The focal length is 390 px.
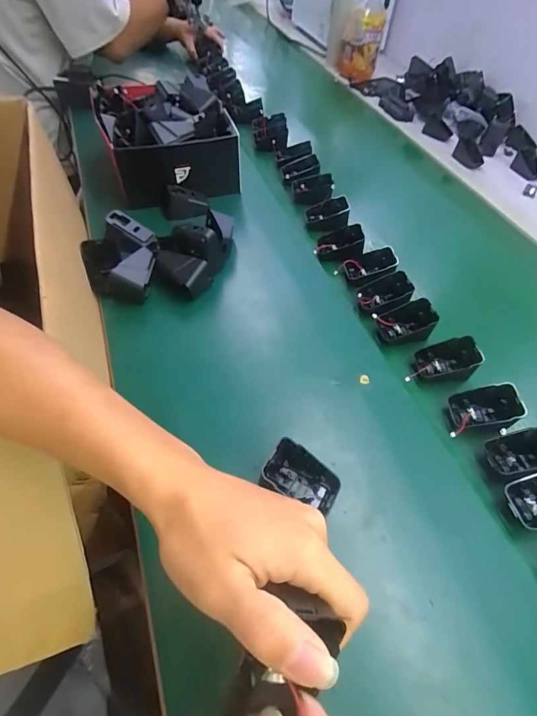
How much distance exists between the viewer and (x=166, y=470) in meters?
0.211

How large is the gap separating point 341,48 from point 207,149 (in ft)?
2.575

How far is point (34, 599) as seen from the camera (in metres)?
0.281

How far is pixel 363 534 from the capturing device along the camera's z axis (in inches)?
12.84

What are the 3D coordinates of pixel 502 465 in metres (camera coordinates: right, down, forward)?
(0.232, 0.106, 0.370)

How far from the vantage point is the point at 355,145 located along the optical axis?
3.513 ft

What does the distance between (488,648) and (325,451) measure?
199 millimetres

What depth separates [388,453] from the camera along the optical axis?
1.246 ft

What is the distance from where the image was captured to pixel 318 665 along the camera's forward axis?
14.4 centimetres

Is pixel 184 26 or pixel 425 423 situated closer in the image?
pixel 425 423

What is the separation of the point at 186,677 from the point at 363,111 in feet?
4.114

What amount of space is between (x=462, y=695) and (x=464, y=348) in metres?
0.321

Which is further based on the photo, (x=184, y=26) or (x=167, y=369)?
(x=184, y=26)

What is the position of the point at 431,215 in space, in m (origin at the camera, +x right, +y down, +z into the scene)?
(0.404, -0.348, 0.966)

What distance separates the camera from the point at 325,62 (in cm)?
127.4

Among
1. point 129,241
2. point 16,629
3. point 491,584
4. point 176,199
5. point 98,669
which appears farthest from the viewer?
point 176,199

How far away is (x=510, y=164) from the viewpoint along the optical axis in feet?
2.822

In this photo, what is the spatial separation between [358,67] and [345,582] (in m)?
1.321

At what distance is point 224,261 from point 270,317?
12.2 cm

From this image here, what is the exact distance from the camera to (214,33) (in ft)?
3.737

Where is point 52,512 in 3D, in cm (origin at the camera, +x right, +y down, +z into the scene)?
(-15.4, 11.2, 28.6)

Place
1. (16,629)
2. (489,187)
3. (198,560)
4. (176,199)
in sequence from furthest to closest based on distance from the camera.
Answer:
(489,187)
(176,199)
(16,629)
(198,560)
